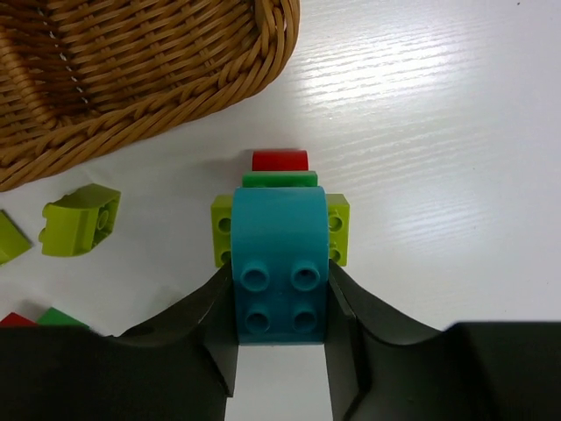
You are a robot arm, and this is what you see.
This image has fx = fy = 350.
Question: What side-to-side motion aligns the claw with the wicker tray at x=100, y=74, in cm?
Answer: 10.5 cm to the left

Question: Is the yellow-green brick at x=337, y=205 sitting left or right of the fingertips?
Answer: Right

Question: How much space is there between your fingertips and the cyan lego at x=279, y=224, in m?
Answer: Roughly 0.034 m

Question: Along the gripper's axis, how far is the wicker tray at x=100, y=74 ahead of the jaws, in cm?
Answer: Roughly 11.2 cm

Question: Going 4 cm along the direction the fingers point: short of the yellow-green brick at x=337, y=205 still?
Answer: Nope

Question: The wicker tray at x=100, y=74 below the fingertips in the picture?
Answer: Nope

